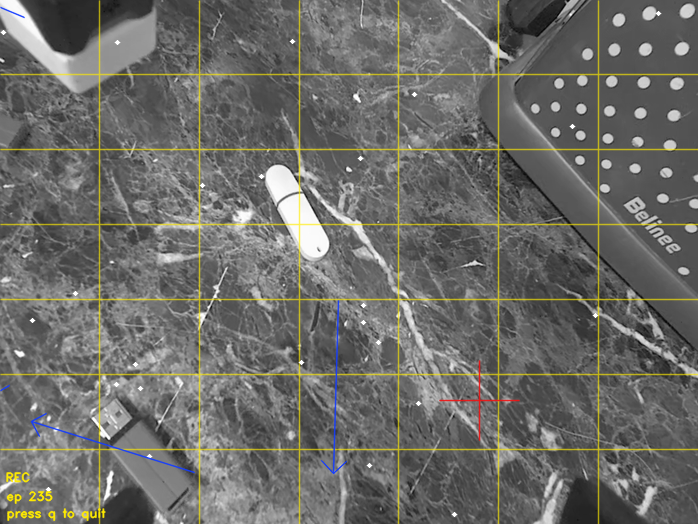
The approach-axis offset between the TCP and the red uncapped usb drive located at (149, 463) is 7.8 centimeters.
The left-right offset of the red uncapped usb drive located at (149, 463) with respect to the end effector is 9.6 centimeters left.
